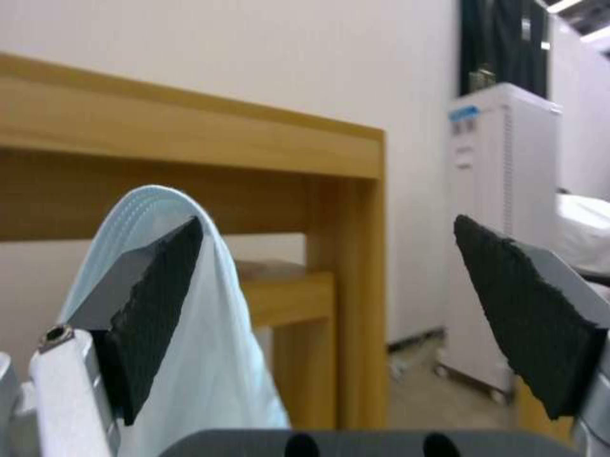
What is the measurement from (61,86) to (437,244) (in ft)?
6.581

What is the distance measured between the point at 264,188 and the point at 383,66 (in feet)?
3.653

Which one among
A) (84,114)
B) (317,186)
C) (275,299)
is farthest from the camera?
(317,186)

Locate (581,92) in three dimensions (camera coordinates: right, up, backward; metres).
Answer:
(2.914, 1.051, -3.243)

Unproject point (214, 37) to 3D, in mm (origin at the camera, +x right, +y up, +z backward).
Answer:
(-373, 563, -1224)

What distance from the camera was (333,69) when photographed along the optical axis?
155.0cm

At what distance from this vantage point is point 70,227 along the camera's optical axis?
28.38 inches

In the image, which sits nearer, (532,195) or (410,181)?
(532,195)

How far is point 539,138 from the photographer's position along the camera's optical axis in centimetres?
137.7

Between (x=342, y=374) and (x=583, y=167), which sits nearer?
(x=342, y=374)

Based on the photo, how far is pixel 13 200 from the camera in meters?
0.669

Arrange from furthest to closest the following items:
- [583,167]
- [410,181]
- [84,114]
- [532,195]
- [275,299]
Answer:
[583,167] > [410,181] > [532,195] > [275,299] > [84,114]

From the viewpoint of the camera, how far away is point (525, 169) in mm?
1299

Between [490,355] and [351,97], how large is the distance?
1.125 m

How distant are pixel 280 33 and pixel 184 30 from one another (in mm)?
422

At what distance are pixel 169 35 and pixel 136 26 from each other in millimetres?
111

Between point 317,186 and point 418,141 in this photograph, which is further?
point 418,141

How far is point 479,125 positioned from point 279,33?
0.938m

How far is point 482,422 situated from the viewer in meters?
1.175

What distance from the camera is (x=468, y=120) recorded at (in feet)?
4.525

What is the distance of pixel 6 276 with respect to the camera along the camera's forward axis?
2.852ft

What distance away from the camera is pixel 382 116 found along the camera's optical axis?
1.742 m

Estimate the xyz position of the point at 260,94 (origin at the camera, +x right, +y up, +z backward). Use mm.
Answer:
(-205, 427, -1332)
